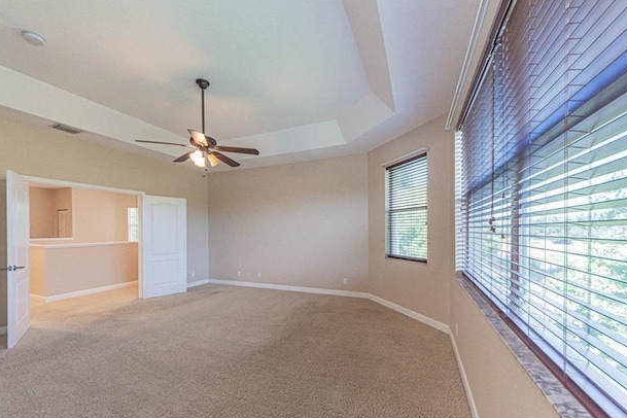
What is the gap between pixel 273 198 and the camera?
6.09 meters

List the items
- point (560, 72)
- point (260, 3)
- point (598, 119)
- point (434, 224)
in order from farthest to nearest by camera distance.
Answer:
point (434, 224) > point (260, 3) > point (560, 72) > point (598, 119)

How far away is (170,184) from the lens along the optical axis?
5999mm

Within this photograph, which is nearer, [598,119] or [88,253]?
[598,119]

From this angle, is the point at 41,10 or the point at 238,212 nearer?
the point at 41,10

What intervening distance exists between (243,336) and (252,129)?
3372mm

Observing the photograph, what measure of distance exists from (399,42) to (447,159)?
170 centimetres

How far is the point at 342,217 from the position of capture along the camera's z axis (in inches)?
210

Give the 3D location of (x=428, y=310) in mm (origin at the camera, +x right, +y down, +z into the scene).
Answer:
(1546, 1358, 3640)

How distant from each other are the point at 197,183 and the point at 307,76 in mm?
4440

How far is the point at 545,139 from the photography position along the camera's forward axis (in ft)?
4.04

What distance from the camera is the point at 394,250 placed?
4531mm

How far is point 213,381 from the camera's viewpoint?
2414mm

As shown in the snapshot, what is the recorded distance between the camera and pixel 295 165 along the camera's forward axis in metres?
5.86

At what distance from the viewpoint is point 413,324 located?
365cm

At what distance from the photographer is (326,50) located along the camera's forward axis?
2735mm

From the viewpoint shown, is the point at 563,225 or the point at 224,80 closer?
the point at 563,225

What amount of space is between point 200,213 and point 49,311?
3.08 metres

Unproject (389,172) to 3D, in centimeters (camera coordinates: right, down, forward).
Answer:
(130, -62, 466)

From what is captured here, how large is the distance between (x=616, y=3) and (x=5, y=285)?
19.9 ft

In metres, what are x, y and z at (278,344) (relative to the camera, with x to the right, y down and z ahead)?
(-0.40, 1.55, 3.14)

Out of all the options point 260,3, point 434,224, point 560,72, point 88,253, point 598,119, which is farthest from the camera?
point 88,253

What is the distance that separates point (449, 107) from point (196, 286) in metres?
6.09
